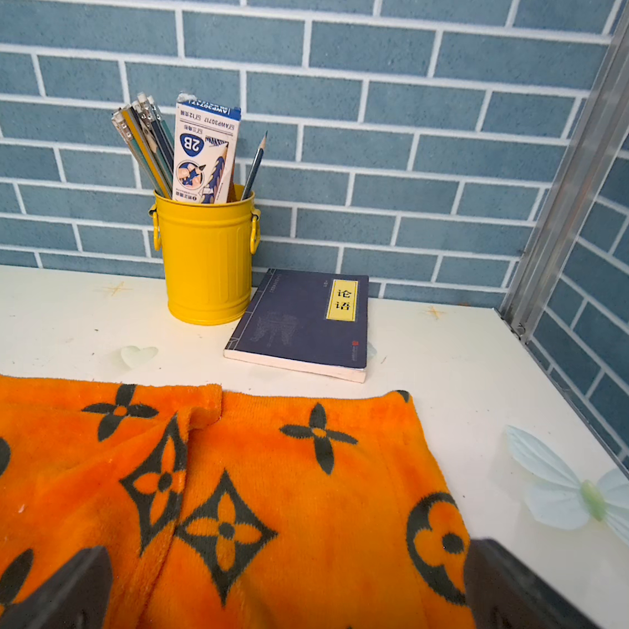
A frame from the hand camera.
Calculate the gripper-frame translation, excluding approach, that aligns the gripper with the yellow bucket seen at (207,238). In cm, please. left by 6.8 centimetres and up by 1.2 centimetres
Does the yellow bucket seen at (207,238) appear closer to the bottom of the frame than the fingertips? no
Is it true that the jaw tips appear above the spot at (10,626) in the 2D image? yes
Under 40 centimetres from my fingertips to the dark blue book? yes
